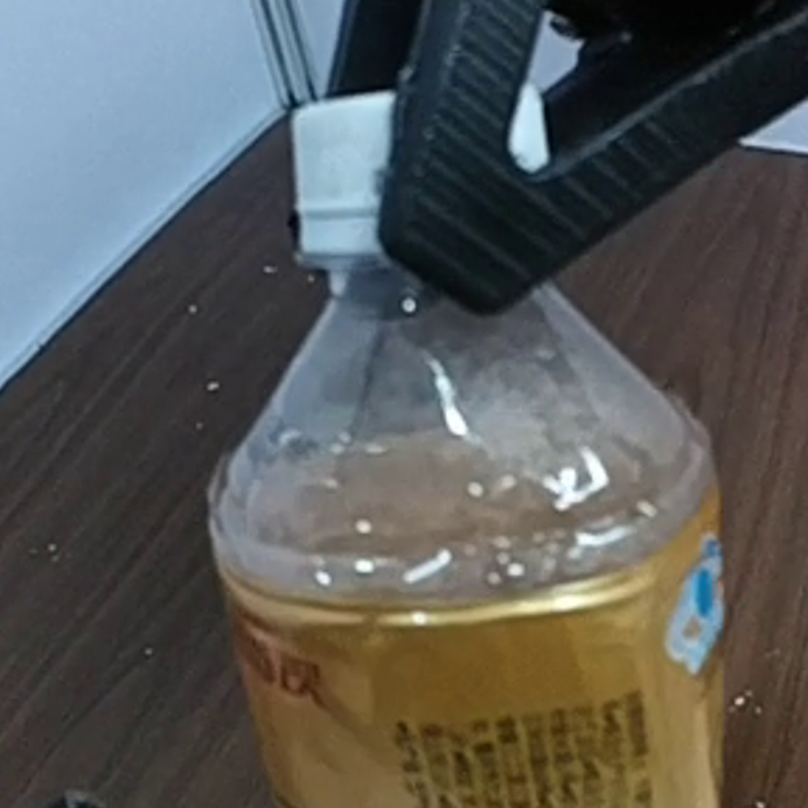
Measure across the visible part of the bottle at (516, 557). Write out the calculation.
Physical span ≈ 5.4 cm
Edges: (221, 565), (720, 553)
Apparent span = √((720 − 221)² + (565 − 553)²) = 499 px
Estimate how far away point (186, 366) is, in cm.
56.7
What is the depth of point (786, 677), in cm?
35.7
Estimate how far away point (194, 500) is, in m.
0.481
